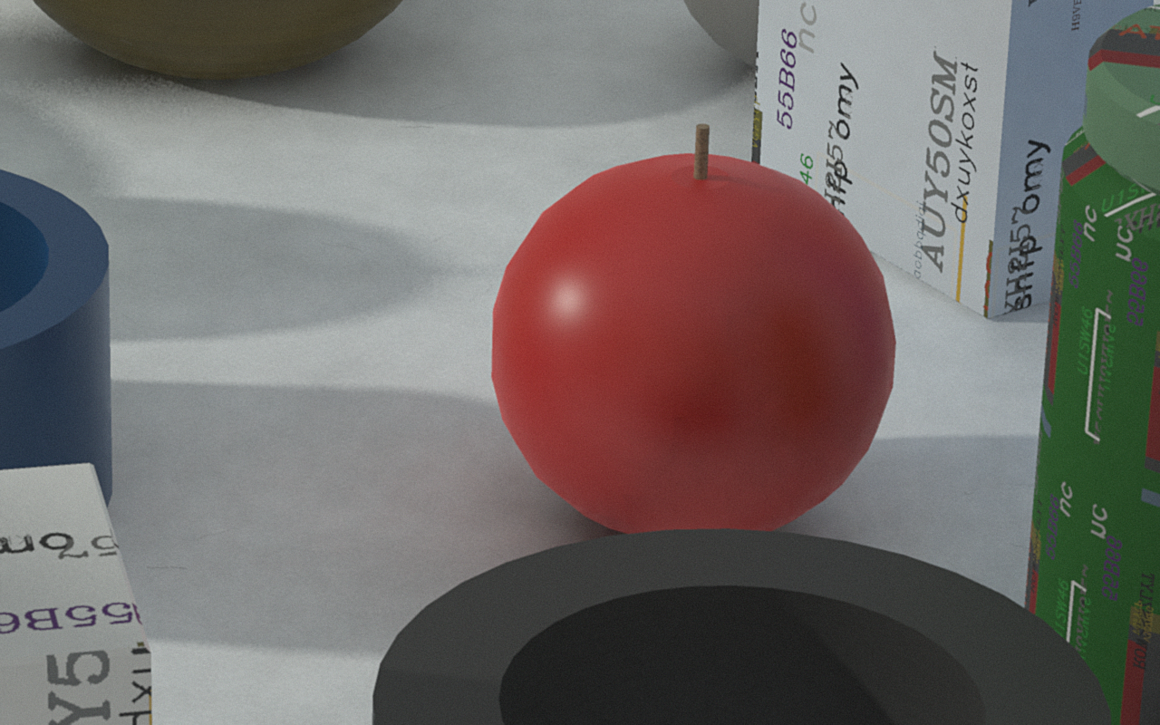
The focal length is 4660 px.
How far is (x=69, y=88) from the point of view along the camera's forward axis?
1.060m

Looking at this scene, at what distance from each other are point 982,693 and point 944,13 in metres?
0.253

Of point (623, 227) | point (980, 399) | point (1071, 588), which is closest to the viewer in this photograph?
point (1071, 588)

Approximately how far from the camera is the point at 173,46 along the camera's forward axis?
104.1cm

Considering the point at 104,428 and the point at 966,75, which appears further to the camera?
the point at 966,75

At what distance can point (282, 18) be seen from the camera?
1035mm

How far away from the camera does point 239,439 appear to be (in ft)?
2.973

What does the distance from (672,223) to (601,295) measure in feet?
0.062

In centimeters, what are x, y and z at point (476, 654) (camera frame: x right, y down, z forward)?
(-1.6, 4.6, 73.7)

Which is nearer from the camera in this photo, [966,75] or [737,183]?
[737,183]

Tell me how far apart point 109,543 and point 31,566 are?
1.3 centimetres

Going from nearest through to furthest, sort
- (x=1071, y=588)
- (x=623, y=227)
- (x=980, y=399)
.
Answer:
(x=1071, y=588) < (x=623, y=227) < (x=980, y=399)

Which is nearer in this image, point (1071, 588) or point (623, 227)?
point (1071, 588)

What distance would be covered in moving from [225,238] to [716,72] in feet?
0.480

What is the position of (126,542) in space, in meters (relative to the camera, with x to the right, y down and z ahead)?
(-0.084, 0.034, 0.867)

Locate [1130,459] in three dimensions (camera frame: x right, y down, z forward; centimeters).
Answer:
(9.1, 1.6, 76.9)

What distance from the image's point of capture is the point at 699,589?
2.494 ft

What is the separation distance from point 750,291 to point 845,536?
6.6 cm

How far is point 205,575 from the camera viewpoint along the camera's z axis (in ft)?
2.811

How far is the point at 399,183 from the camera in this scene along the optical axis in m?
1.018

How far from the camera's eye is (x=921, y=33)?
960 mm

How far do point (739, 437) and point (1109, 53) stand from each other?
0.363ft

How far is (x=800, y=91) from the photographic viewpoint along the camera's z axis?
100.0 cm
